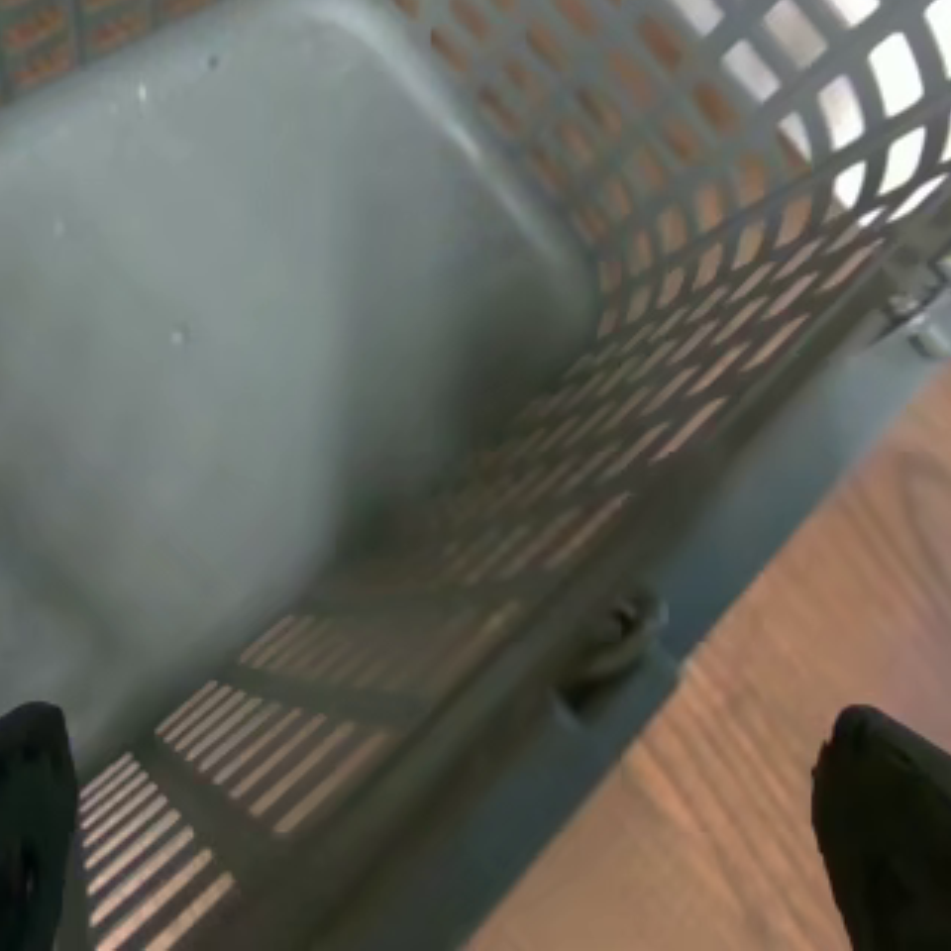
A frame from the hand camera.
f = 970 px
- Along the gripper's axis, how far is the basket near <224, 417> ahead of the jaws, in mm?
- 290 mm
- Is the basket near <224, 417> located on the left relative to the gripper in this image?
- yes
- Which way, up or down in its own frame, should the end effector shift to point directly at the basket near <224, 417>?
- down
